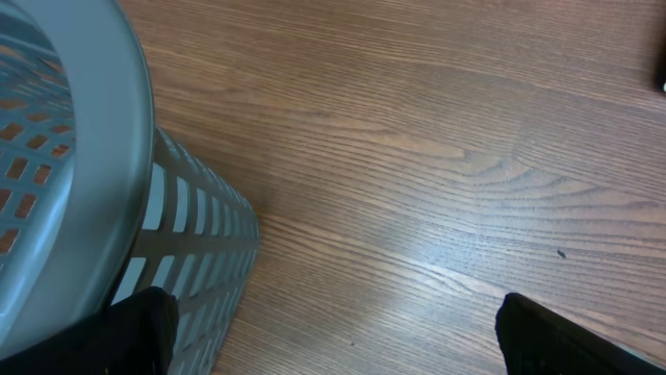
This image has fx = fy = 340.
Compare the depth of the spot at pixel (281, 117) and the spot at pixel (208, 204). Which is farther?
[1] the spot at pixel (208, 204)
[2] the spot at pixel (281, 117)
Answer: 2
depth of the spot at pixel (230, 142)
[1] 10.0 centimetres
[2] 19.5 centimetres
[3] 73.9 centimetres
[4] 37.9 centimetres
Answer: 4
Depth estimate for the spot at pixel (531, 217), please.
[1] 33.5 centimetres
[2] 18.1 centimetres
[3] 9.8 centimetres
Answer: 1
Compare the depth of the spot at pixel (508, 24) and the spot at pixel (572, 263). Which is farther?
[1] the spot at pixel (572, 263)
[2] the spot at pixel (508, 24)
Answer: 2
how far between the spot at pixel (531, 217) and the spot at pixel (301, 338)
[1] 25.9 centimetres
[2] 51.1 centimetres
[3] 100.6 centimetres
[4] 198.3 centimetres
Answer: 1
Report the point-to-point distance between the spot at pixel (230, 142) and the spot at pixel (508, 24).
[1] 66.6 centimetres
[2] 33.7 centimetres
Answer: 2
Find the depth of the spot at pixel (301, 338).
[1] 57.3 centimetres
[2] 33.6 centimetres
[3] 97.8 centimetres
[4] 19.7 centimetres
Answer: 2
